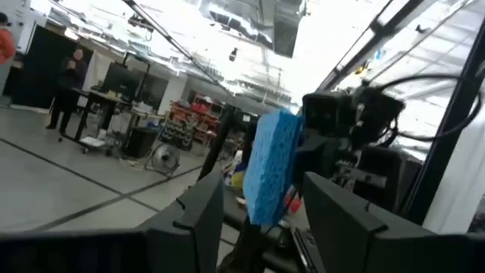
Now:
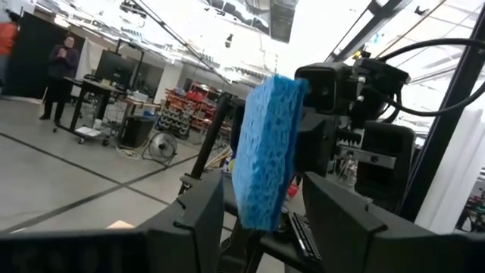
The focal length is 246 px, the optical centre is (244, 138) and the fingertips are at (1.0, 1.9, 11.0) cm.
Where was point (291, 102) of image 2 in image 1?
[291, 132]
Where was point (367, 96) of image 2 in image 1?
[367, 121]
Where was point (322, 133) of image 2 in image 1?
[322, 154]
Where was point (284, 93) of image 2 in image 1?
[286, 125]
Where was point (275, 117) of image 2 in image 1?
[279, 141]
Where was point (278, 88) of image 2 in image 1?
[282, 121]
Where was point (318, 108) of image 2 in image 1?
[321, 130]
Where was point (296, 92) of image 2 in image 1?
[295, 124]
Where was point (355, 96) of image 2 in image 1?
[354, 122]
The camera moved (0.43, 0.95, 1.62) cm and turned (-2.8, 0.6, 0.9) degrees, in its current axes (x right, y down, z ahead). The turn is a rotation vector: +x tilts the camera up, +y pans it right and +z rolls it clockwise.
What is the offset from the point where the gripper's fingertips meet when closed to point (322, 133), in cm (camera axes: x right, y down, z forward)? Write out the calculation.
In image 1: (322, 154)
Lens distortion: small, but the point shifts too little to triangulate reliably
Depth by eye ≈ 20.3 cm
Right of the camera = (x - centre x) · depth / focal length = (322 - 244) · 20.3 / 246 = 6.4 cm
Down from the camera = (y - centre y) · depth / focal length = (133 - 138) · 20.3 / 246 = -0.4 cm
Offset = (right, down, depth) - fingertips = (6.4, -0.4, 20.3) - (1.0, 1.9, 11.0) = (5.4, -2.3, 9.3) cm
Would the fingertips close on that exact spot? no
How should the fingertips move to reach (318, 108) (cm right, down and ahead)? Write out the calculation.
In image 1: (321, 130)
Lens distortion: small
With the camera's turn undone = (321, 130) rotated by (2.8, -0.6, -0.9) degrees = (318, 117)
Shift in y = 117 - 108 = 9 px, too small to triangulate
Depth by eye ≈ 25.4 cm
Right of the camera = (x - centre x) · depth / focal length = (318 - 244) · 25.4 / 246 = 7.6 cm
Down from the camera = (y - centre y) · depth / focal length = (108 - 138) · 25.4 / 246 = -3.1 cm
Offset = (right, down, depth) - fingertips = (7.6, -3.1, 25.4) - (1.0, 1.9, 11.0) = (6.6, -5.0, 14.4) cm
Would the fingertips close on that exact spot? no
